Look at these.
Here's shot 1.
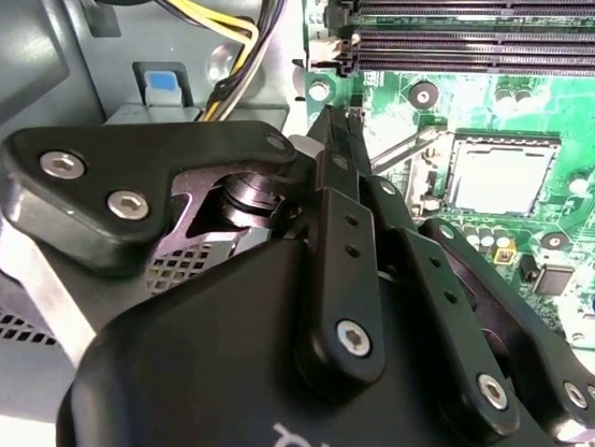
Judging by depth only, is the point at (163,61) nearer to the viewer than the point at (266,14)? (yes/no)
No
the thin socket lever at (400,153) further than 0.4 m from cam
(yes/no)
No
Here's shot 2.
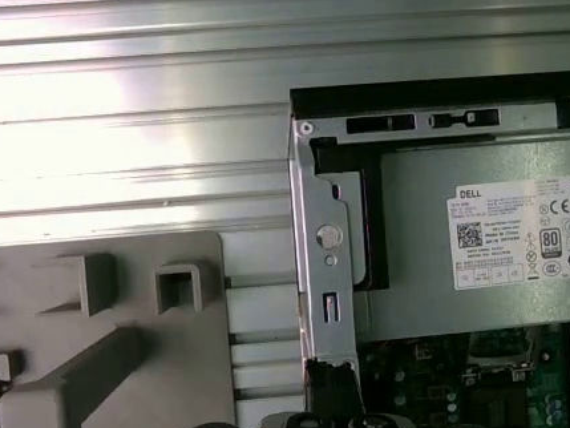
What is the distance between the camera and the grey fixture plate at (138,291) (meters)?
Approximately 0.366 m
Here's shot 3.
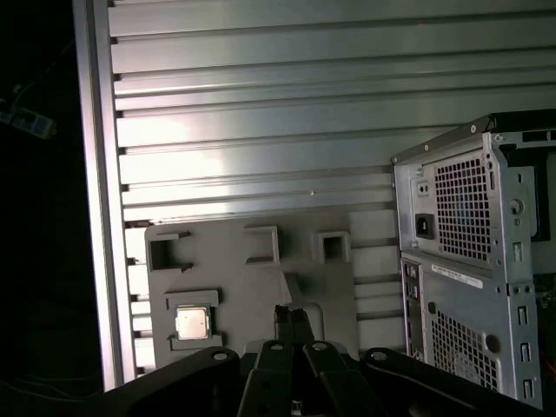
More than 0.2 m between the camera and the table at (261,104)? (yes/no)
Yes
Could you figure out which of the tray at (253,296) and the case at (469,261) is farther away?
The tray
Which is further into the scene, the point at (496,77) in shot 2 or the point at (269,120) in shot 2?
The point at (269,120) in shot 2
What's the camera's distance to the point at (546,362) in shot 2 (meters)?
Approximately 0.353 m
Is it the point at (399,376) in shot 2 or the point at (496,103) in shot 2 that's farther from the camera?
The point at (399,376) in shot 2
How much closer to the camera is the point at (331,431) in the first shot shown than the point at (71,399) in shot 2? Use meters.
0.174 m
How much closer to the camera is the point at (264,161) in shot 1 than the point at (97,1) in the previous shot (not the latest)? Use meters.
0.260 m
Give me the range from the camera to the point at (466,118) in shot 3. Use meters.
Approximately 0.372 m
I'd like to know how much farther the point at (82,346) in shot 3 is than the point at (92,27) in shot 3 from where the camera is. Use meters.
Approximately 0.834 m
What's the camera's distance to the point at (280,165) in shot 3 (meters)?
Approximately 0.371 m
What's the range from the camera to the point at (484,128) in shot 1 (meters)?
Approximately 0.180 m
